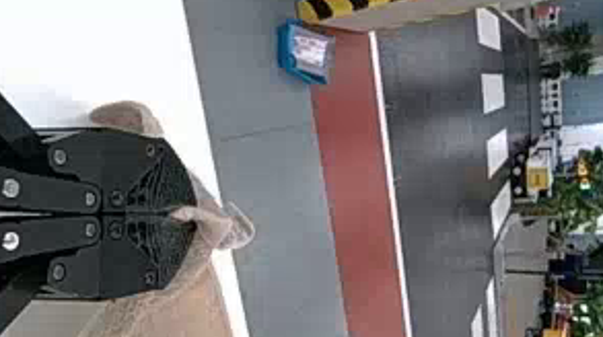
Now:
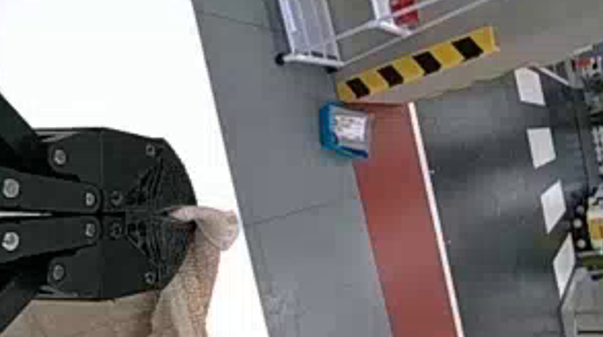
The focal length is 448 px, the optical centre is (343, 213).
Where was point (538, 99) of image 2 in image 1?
[495, 43]
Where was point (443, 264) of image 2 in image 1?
[391, 199]
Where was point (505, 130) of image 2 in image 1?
[460, 72]
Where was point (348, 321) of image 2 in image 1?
[297, 249]
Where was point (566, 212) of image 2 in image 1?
[508, 160]
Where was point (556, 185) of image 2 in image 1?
[502, 133]
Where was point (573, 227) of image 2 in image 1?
[512, 174]
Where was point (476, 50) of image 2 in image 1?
out of view
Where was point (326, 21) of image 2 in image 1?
out of view
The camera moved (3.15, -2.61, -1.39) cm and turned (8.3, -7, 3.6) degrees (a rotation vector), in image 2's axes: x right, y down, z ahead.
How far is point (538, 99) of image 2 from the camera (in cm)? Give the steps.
Same point in image 1: (495, 43)
Lens distortion: small
Corrected for the turn = (495, 43) rotated by (-8.3, 7, -3.6) degrees = (541, 97)
Disparity in x = 541 − 538 = 3 px, too small to triangulate
Depth by eye ≈ 721.0 cm
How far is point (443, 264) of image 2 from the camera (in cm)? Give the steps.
Same point in image 1: (391, 199)
Lens distortion: small
Corrected for the turn = (391, 199) rotated by (-8.3, 7, -3.6) degrees = (449, 260)
Disparity in x = 449 − 443 = 6 px, too small to triangulate
Depth by eye ≈ 306.4 cm
